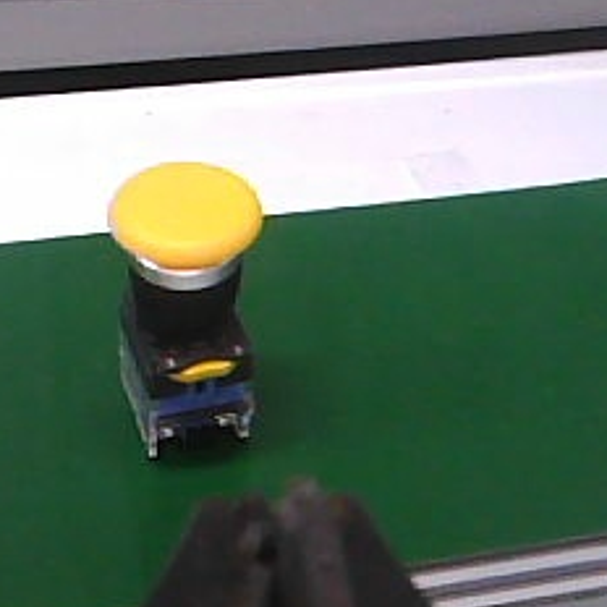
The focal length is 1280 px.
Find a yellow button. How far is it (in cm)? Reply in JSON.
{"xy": [187, 215], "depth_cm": 31.0}
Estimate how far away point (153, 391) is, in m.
0.33
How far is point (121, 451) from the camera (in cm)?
35.0
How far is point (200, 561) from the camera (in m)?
0.10
